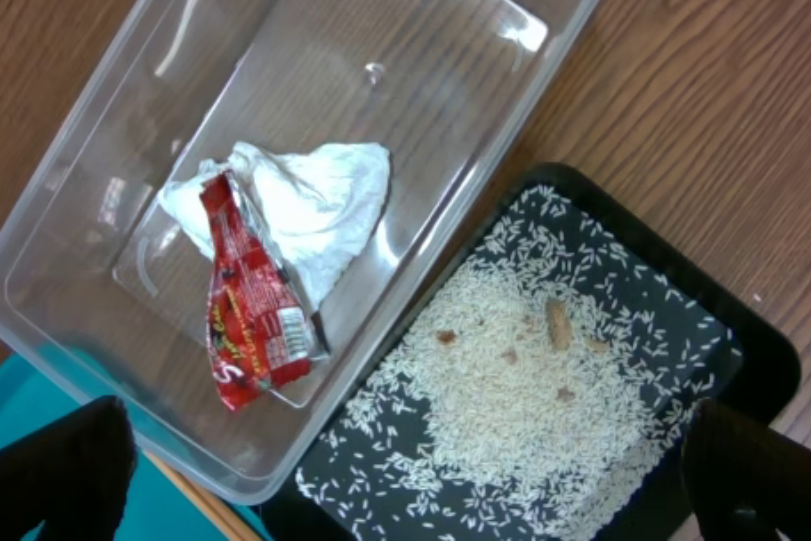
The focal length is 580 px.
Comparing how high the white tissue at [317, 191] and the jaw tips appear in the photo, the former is higher.
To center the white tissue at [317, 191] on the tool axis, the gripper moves 0.055 metres to the left and 0.058 metres down.
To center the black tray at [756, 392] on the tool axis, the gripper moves 0.197 metres to the right and 0.153 metres down.
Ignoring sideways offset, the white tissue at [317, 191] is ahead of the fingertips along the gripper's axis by 0.251 metres.
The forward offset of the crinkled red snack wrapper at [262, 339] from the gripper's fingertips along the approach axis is 0.209 metres.
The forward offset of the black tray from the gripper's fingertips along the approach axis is 0.184 metres.
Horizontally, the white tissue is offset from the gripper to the left.
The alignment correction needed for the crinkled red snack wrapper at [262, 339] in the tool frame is 0.087 metres to the left and 0.136 metres down.
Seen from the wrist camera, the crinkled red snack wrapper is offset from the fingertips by 0.087 metres to the left.
